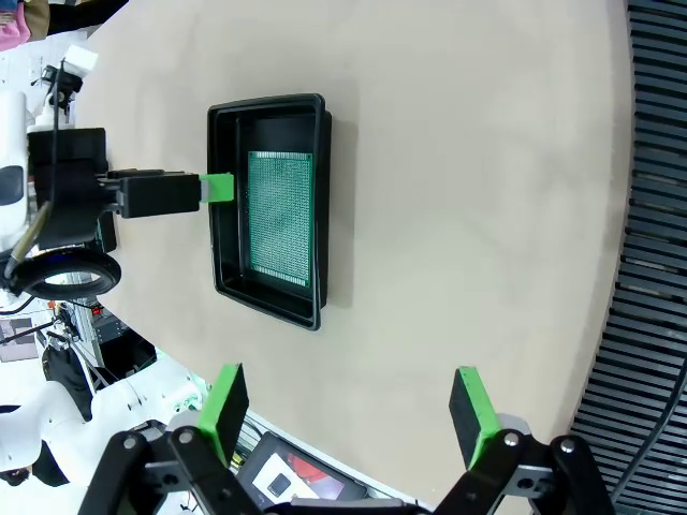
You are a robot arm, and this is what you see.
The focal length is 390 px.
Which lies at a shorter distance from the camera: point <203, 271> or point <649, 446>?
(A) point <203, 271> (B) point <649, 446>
B
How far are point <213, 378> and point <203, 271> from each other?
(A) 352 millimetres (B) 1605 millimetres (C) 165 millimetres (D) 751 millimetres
C
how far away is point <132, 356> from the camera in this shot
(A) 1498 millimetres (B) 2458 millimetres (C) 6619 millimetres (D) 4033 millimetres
B
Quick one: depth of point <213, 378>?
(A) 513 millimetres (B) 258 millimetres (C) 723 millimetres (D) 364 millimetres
A
